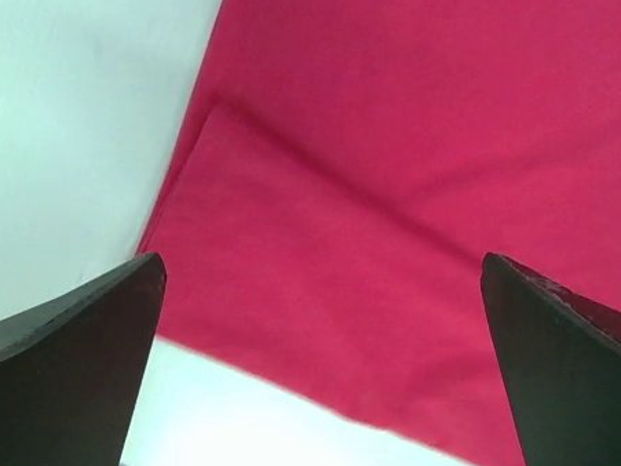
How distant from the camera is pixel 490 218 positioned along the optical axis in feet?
0.895

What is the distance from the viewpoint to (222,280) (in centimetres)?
29.6

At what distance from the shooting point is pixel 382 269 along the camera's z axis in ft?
0.938

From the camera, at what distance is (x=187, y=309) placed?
305 mm

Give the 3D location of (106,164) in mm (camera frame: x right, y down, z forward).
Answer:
(-110, -37, 286)

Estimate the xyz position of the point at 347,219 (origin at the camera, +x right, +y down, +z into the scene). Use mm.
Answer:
(19, -7, 279)

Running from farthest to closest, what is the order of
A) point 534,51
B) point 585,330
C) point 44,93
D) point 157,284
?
point 44,93, point 534,51, point 157,284, point 585,330

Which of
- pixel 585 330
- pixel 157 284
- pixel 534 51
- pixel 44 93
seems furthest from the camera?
pixel 44 93

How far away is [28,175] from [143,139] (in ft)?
0.227

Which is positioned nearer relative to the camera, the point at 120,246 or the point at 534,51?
the point at 534,51

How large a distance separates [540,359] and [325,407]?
22.4cm

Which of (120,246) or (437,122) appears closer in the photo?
(437,122)

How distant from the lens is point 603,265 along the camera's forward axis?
10.85 inches

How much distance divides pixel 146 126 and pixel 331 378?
17.3cm

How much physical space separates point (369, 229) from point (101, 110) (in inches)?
6.04

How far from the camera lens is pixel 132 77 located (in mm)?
270

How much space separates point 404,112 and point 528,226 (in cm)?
8.8

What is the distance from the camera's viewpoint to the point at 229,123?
0.268 metres

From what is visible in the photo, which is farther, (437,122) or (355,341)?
(355,341)

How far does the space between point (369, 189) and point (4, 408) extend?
0.213 meters

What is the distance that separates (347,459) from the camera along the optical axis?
328 millimetres

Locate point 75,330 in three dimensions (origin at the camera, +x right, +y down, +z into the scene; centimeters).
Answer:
(-4.3, 1.8, 9.9)

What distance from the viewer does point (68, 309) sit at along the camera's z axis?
10.1 cm
